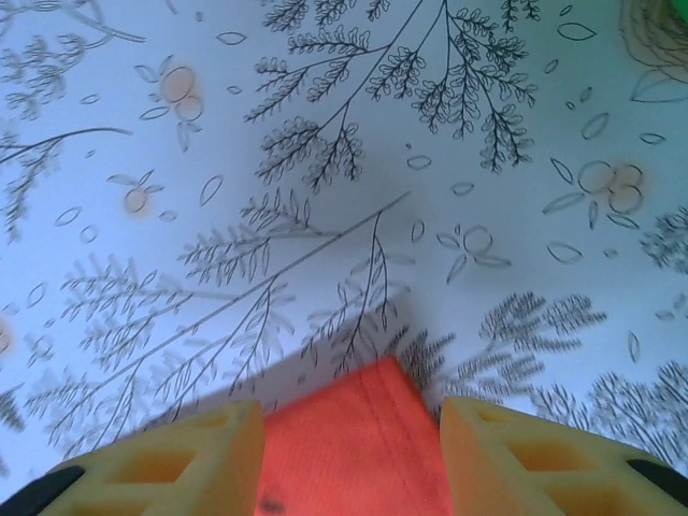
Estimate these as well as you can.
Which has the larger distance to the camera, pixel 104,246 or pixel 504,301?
Pixel 104,246.
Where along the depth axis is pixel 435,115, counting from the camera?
13cm.
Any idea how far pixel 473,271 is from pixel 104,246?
13cm.
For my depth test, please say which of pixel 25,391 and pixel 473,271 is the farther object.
Pixel 25,391.
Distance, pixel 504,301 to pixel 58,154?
16cm.
